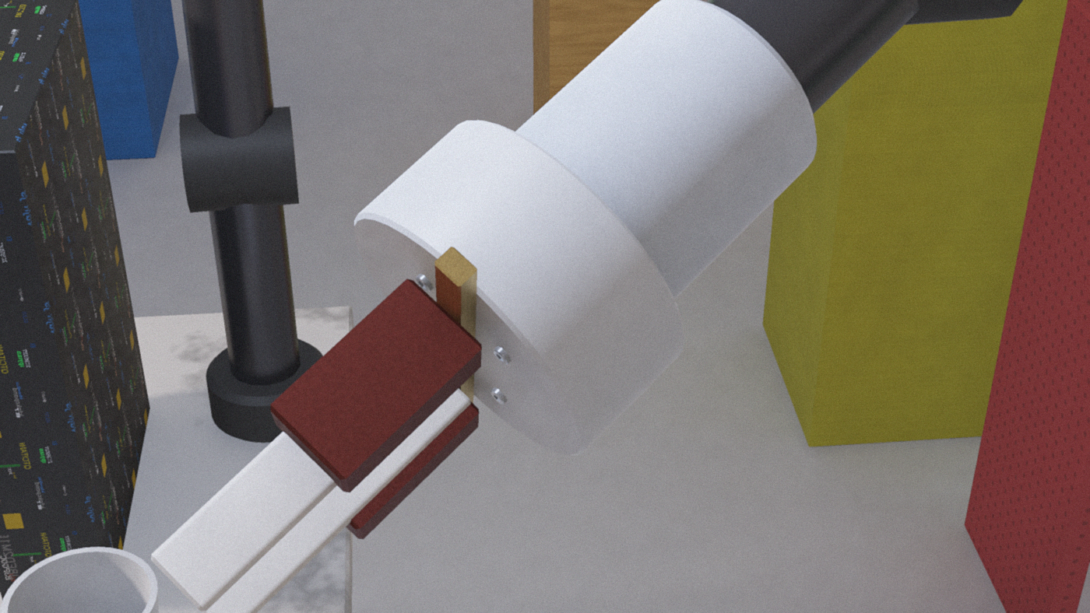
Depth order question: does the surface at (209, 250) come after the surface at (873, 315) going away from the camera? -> Yes.
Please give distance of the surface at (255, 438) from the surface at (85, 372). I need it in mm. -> 164 mm.
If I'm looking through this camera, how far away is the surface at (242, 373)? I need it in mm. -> 935 mm.
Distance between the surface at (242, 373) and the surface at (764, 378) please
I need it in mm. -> 1530 mm.
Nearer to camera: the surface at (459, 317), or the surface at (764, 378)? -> The surface at (459, 317).
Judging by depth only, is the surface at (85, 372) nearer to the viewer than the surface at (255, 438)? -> Yes.
